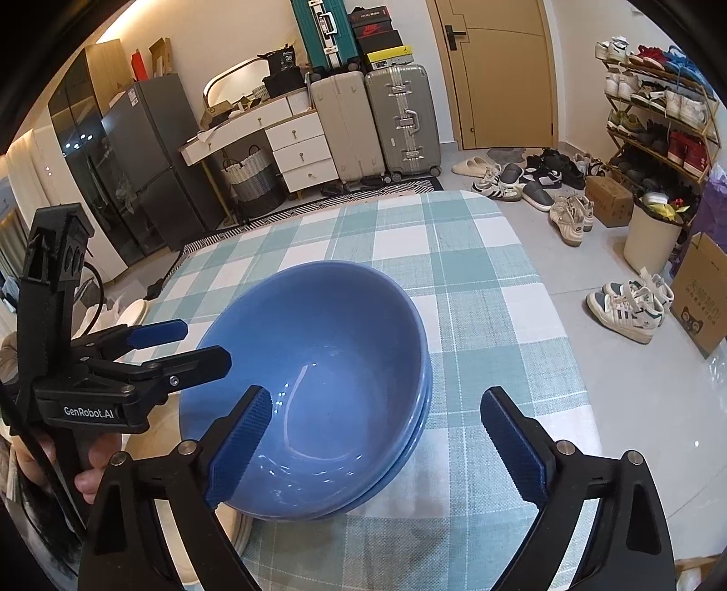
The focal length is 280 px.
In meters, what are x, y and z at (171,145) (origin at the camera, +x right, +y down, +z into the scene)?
(-1.449, -1.196, 1.279)

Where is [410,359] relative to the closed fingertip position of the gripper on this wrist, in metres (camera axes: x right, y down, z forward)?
(0.018, -0.012, 0.024)

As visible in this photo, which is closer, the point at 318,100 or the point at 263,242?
the point at 263,242

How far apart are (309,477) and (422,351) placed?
0.116 metres

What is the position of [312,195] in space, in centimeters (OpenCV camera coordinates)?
(-44.0, -81.8, 175.0)

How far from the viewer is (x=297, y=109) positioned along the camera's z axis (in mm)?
1261

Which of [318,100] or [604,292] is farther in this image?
[318,100]

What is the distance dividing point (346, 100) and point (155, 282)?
185.4 centimetres

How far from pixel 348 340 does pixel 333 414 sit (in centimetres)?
5.6

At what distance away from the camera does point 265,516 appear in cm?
9.7

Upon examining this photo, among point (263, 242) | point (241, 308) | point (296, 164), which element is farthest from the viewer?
point (296, 164)

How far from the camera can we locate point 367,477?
0.323ft

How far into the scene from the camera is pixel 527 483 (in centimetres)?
6.4

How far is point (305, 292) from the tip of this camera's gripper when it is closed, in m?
0.107

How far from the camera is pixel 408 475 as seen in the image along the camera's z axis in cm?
18.3

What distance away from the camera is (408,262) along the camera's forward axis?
344 millimetres

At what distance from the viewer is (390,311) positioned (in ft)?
0.555

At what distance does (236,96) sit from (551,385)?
233.7 cm

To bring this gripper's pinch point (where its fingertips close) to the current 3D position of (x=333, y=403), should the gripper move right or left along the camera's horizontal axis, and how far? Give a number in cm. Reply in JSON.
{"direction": "left", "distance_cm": 3.3}

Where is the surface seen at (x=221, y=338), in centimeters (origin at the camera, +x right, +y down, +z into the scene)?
(-11.8, 1.8, 18.9)

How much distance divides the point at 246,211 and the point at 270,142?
1.825 ft

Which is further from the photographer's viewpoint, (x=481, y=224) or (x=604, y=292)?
(x=604, y=292)

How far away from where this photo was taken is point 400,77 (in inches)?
43.03

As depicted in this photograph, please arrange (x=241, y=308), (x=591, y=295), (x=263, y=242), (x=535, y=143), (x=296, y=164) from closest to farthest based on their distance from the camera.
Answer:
1. (x=241, y=308)
2. (x=263, y=242)
3. (x=591, y=295)
4. (x=296, y=164)
5. (x=535, y=143)

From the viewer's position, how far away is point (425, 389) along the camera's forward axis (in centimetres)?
12.0

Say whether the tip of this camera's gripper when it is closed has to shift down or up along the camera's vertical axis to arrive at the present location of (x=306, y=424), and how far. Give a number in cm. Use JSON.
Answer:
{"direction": "down", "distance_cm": 4.6}

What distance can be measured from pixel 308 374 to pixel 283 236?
345 mm
